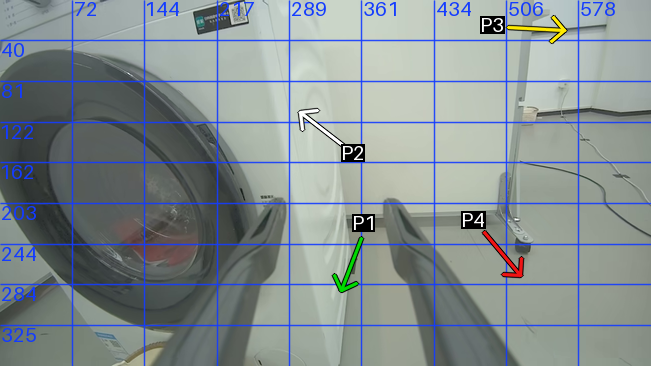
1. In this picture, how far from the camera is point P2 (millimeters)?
364 millimetres
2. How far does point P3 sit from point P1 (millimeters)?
2655 millimetres
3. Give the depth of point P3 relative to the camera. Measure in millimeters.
1849 millimetres
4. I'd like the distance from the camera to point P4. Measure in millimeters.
668 millimetres
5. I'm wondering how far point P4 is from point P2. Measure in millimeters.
741 millimetres
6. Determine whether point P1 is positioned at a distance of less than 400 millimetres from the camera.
nope
